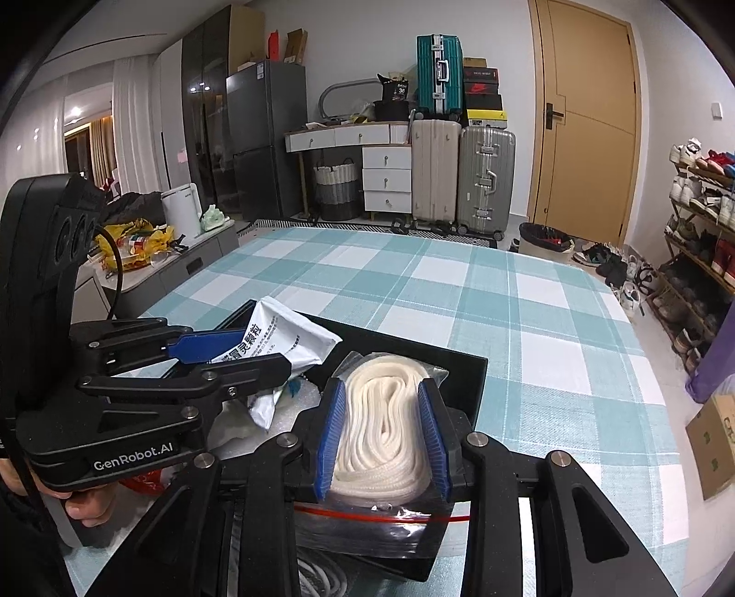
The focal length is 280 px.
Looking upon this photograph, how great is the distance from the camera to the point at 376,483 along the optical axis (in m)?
0.090

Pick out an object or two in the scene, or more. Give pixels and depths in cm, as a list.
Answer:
- pouch (285, 335): 16.8 cm
- box (469, 372): 14.9 cm

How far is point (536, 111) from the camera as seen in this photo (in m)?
1.409

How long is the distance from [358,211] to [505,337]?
196.5cm

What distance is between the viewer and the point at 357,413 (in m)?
0.117

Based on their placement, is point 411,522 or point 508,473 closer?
point 508,473

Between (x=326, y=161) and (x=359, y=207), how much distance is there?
1.921ft

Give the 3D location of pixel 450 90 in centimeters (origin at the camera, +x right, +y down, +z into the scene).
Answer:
(42.5, -139.3, 126.8)

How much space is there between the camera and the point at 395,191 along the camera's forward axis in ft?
5.775

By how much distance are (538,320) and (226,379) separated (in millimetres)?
315

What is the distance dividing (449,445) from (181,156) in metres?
3.503

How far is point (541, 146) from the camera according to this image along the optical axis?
5.123 feet

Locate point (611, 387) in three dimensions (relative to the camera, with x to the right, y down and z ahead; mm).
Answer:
(228, 68, 204)

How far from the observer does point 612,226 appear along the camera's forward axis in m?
1.634

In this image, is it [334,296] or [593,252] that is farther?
[593,252]

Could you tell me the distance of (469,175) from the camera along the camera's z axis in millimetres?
1507

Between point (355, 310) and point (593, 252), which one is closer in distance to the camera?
point (355, 310)

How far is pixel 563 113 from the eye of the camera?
1.319m
